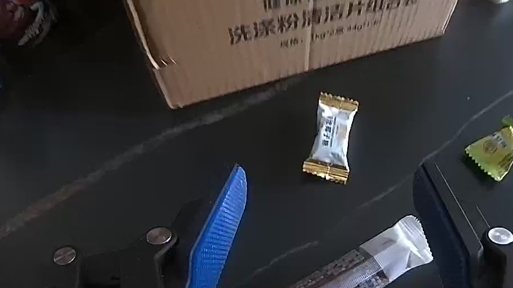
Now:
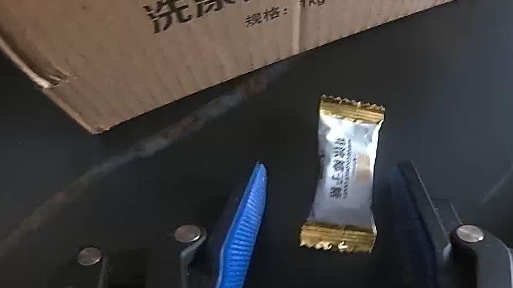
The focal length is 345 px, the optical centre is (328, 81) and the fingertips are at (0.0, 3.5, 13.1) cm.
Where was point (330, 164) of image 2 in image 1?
[323, 128]
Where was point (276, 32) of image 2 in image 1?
[295, 54]
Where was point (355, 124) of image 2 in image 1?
[339, 110]
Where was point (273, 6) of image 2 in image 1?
[295, 37]
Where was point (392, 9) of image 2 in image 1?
[368, 46]
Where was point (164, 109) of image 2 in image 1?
[222, 97]
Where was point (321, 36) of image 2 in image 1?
[322, 60]
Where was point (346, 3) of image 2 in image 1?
[338, 39]
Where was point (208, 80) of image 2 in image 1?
[252, 81]
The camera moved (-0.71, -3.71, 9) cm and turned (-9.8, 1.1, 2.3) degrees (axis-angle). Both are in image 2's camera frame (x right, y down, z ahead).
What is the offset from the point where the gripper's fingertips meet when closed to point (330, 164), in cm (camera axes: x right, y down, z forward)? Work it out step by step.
In image 1: (323, 128)
Lens distortion: small
Without the rotation = (323, 128) rotated by (9.8, -1.1, -2.3) degrees = (317, 69)
Parallax in y = 69 − 164 = -95 px
Pixels from centre = 69 − 81 = -12 px
Depth = (focal length × move down − pixels from centre × move ahead) ÷ parallax = (345 × (-3.71) − (-12) × 9) ÷ (-95) = (-1279.95 − (-108)) ÷ (-95) = -1171.95 ÷ (-95) = 12.3 cm
Right of the camera = (x − centre x) × depth ÷ focal length = (330 − 328) × 12.3 ÷ 345 = 0.1 cm
Down from the camera = (y − centre y) × depth ÷ focal length = (164 − 81) × 12.3 ÷ 345 = 3.0 cm
From the fingertips = (right, down, depth) − fingertips = (0.1, 3.0, 12.3) − (0.0, 3.5, 13.1) = (0.1, -0.5, -0.8) cm
Would closing now pinch that exact spot? yes
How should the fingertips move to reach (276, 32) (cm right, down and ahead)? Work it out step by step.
In image 1: (295, 54)
Lens distortion: small
Without the rotation = (295, 54) rotated by (9.8, -1.1, -2.3) degrees = (285, -5)
Parallax in y = -5 − 32 = -37 px
Pixels from centre = -5 − 81 = -86 px
Depth = (focal length × move down − pixels from centre × move ahead) ÷ parallax = (345 × (-3.71) − (-86) × 9) ÷ (-37) = (-1279.95 − (-774)) ÷ (-37) = -505.95 ÷ (-37) = 13.7 cm
Right of the camera = (x − centre x) × depth ÷ focal length = (276 − 328) × 13.7 ÷ 345 = -2.1 cm
Down from the camera = (y − centre y) × depth ÷ focal length = (32 − 81) × 13.7 ÷ 345 = -1.9 cm
From the fingertips = (right, down, depth) − fingertips = (-2.1, -1.9, 13.7) − (0.0, 3.5, 13.1) = (-2.1, -5.4, 0.6) cm
Would closing now pinch that exact spot? no
